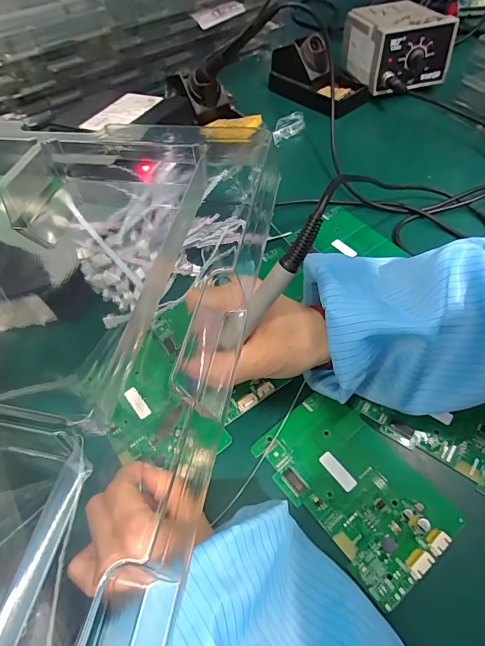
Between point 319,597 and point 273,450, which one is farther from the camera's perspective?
point 273,450

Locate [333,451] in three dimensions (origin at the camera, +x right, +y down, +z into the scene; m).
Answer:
(0.069, 0.098, 0.294)

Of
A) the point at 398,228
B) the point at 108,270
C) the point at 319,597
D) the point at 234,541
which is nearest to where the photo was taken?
the point at 234,541

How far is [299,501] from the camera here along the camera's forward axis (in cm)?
27.7

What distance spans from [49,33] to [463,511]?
0.723m

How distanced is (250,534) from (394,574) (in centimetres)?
10.8

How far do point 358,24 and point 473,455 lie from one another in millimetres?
623

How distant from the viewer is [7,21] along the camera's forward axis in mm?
498

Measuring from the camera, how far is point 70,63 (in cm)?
56.7

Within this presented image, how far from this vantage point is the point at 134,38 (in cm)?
59.3

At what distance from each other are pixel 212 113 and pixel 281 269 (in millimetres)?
421

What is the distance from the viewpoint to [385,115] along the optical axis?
2.000 feet

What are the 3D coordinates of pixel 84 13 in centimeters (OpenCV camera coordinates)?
(-22.1, -43.2, 53.8)

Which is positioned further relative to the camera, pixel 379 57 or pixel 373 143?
pixel 373 143

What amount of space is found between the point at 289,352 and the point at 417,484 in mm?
138

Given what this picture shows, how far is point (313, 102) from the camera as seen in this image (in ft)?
1.939

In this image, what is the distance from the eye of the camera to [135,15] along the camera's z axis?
590 millimetres

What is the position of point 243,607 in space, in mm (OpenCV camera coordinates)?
(0, 144, 197)

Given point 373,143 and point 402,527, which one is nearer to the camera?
point 402,527

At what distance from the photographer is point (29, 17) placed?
0.512 meters

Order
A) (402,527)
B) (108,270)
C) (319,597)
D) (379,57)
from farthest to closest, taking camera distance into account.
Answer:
(379,57) → (108,270) → (402,527) → (319,597)

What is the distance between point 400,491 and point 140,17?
0.704m

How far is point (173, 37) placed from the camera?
2.052 ft
